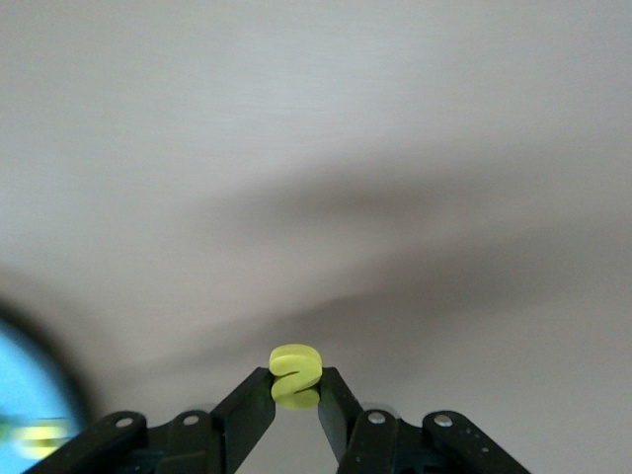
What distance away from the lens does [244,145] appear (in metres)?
0.197

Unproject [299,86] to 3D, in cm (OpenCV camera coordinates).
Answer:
(-1.0, -7.6, 18.8)

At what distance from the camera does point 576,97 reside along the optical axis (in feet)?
0.602

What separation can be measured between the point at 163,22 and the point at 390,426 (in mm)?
200

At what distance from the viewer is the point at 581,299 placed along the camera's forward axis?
210 millimetres

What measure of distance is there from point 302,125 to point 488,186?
100 millimetres

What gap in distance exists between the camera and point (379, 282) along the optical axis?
21.3cm

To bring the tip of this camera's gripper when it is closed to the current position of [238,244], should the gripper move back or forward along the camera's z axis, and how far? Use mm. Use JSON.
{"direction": "forward", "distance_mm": 46}

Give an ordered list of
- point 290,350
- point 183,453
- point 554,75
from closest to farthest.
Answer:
point 183,453
point 290,350
point 554,75

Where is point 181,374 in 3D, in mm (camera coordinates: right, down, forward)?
(-85, 82, 234)

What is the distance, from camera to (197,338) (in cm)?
22.7

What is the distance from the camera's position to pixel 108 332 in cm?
22.8

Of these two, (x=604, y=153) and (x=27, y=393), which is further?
(x=27, y=393)

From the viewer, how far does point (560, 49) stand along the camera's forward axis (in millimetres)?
179

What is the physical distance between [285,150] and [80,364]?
18.4cm

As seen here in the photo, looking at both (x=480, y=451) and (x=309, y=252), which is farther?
(x=309, y=252)

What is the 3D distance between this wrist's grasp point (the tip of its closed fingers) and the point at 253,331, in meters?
0.067

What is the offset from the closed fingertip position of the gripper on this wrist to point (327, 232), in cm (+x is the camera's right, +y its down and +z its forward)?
(1.5, -6.7, 4.2)

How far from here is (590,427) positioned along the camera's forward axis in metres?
0.230

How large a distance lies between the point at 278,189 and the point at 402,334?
0.108 metres

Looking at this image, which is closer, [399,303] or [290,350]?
[290,350]

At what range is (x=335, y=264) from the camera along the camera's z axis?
0.692 ft

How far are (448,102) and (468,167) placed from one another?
0.111 ft

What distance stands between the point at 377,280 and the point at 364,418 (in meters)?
0.109

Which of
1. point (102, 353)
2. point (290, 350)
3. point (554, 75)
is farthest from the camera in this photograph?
point (102, 353)

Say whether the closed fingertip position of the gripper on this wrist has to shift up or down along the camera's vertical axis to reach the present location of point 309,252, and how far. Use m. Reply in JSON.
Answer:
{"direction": "up", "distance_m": 0.056}

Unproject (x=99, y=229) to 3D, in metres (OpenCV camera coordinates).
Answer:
(-0.123, -0.007, 0.212)
